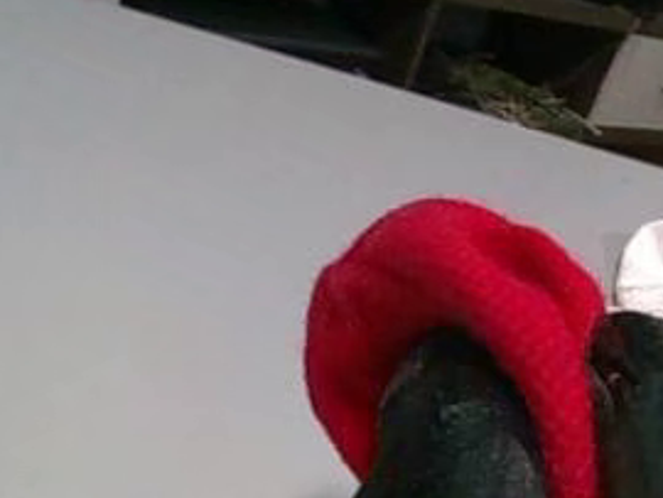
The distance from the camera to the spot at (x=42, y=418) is 28.9 centimetres.
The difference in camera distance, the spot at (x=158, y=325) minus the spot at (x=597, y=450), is 27.4 centimetres.
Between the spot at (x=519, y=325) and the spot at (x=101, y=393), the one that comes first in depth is the spot at (x=519, y=325).
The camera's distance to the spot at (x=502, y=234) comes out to 8.9 centimetres.
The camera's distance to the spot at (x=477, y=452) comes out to 6.2 centimetres.
